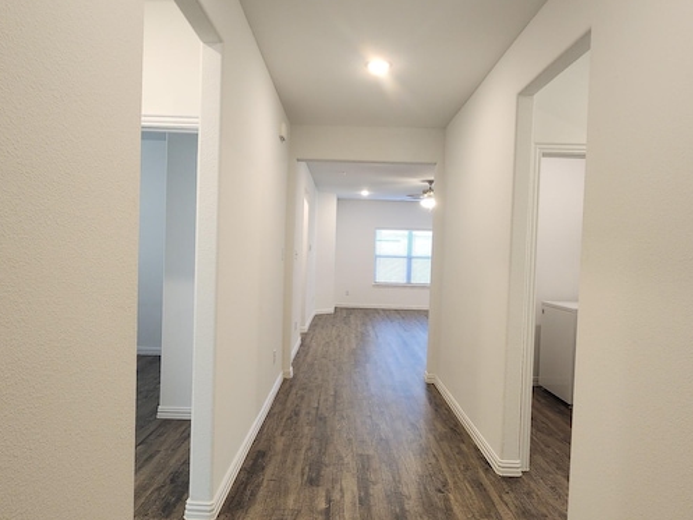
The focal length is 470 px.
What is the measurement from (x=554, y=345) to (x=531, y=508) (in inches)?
88.2

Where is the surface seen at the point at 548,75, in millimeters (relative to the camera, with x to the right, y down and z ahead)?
(1017, -926, 2422)

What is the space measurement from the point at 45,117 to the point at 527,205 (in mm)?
2504

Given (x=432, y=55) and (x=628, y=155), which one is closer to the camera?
(x=628, y=155)

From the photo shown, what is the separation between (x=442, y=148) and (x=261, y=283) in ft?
8.30

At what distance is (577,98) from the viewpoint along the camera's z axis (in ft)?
10.3

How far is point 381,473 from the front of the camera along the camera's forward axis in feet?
8.94

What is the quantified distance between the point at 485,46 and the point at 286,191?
2315 millimetres

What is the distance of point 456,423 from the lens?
12.0 feet

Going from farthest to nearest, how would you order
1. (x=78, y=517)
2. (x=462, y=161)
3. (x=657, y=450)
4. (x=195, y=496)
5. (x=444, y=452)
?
(x=462, y=161)
(x=444, y=452)
(x=195, y=496)
(x=657, y=450)
(x=78, y=517)

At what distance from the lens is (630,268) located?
1.56 metres

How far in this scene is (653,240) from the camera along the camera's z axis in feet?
4.73

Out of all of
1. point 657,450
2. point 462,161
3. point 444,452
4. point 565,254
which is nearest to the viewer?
point 657,450

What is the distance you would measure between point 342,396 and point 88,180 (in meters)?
3.53

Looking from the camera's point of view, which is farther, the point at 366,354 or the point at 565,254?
the point at 366,354

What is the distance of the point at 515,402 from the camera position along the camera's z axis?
2.78 metres

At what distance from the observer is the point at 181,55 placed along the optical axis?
2.69m

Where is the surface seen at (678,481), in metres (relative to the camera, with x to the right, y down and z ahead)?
(0.90, 0.60, 1.28)

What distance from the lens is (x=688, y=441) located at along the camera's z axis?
1.25 metres

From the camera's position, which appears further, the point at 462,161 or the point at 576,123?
the point at 462,161

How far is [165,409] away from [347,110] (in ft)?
9.46

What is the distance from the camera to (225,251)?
2223 millimetres

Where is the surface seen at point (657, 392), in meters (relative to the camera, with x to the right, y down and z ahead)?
(0.91, 0.39, 1.39)
